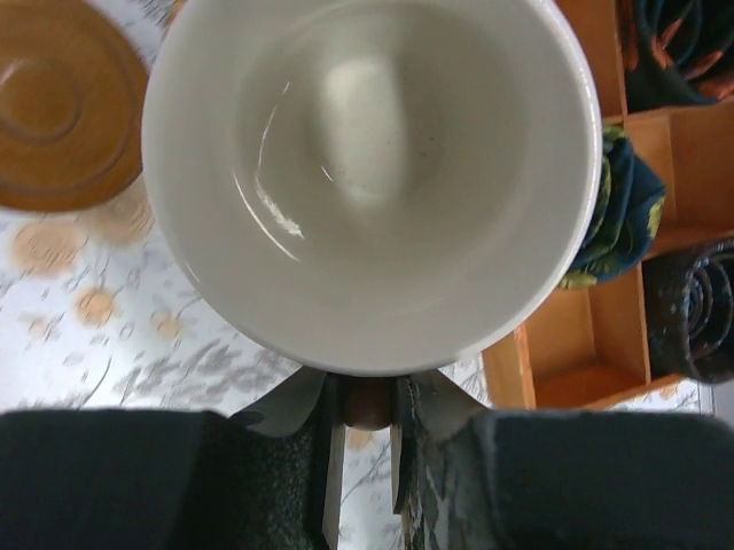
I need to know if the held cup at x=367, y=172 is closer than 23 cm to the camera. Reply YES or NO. YES
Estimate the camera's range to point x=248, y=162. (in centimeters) Somewhere near 10 cm.
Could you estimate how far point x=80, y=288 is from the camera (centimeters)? It's 24 cm away.
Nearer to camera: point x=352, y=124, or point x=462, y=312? Point x=462, y=312, it seems.
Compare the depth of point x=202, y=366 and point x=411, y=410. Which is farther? It's point x=202, y=366.
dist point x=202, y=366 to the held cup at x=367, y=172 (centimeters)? Just about 18 cm.
